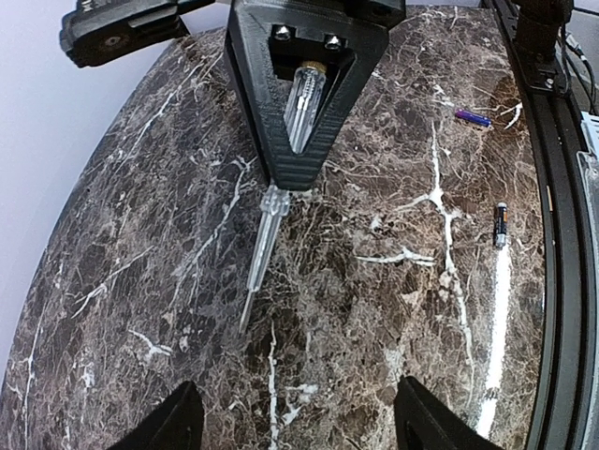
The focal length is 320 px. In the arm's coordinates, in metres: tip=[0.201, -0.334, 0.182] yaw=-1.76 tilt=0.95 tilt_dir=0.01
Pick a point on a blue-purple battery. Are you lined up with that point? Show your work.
Blue-purple battery: pixel (464, 114)
Spot straight below the gripper: (355, 389)
Error right in the image: about 0.158 m
Error up in the image: about 0.263 m
Image right, in the arm's axes = (cos(yaw), sin(yaw)) = (cos(-1.76), sin(-1.76)) = (-0.188, -0.982)
Image up, in the arm's axes = (-sin(yaw), cos(yaw)) = (0.982, -0.188)
Move = error right * image right + error up * image up = 0.158 * (-0.188, -0.982) + 0.263 * (0.982, -0.188) = (0.229, -0.205) m
Goal = tip + move = (0.201, -0.334) + (0.229, -0.205) = (0.430, -0.539) m
Length of the move = sqrt(0.229^2 + (-0.205)^2) = 0.307 m
Lined up (within 0.02 m)? 0.307 >= 0.02, so no
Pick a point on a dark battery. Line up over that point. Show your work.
Dark battery: pixel (500, 234)
Spot straight below the gripper: (355, 389)
Error right in the image: about 0.146 m
Error up in the image: about 0.114 m
Image right, in the arm's axes = (cos(yaw), sin(yaw)) = (cos(-1.76), sin(-1.76)) = (-0.188, -0.982)
Image up, in the arm's axes = (-sin(yaw), cos(yaw)) = (0.982, -0.188)
Move = error right * image right + error up * image up = 0.146 * (-0.188, -0.982) + 0.114 * (0.982, -0.188) = (0.085, -0.165) m
Goal = tip + move = (0.201, -0.334) + (0.085, -0.165) = (0.286, -0.499) m
Length of the move = sqrt(0.085^2 + (-0.165)^2) = 0.186 m
Already lined up (within 0.02 m)? 0.186 >= 0.02, so no
